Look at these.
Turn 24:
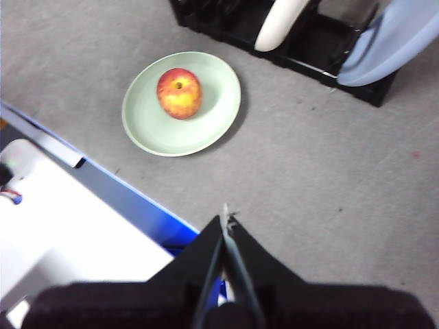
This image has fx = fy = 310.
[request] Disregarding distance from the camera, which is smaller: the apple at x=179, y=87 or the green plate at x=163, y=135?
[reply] the apple
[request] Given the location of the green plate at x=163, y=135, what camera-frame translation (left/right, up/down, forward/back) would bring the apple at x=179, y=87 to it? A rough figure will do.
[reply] left: 3 cm / down: 7 cm / forward: 4 cm
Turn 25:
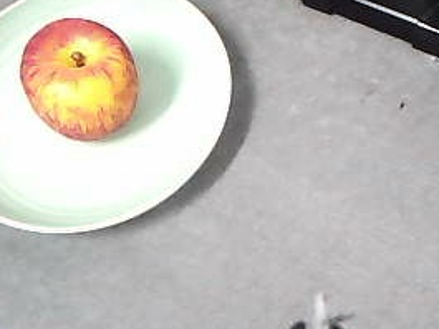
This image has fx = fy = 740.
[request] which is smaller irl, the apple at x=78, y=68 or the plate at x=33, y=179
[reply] the apple
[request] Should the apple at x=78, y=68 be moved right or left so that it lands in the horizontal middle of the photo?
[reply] right
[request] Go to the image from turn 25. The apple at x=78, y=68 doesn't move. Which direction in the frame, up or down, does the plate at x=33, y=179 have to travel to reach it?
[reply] up
